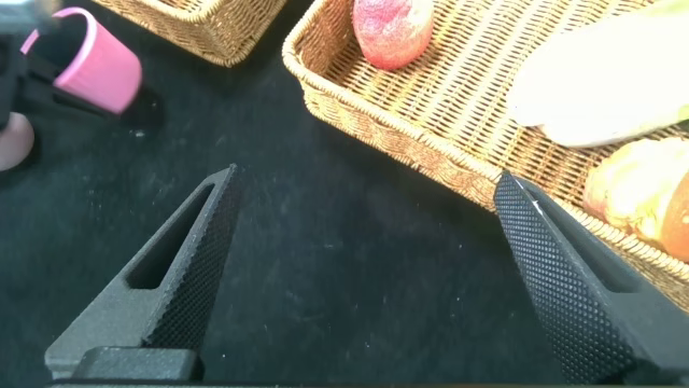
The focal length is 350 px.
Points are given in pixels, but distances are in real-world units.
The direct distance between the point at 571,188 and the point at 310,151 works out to twenty-one centimetres.
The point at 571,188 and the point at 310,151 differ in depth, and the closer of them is the point at 571,188.
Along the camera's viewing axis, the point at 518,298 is twenty-six centimetres out.
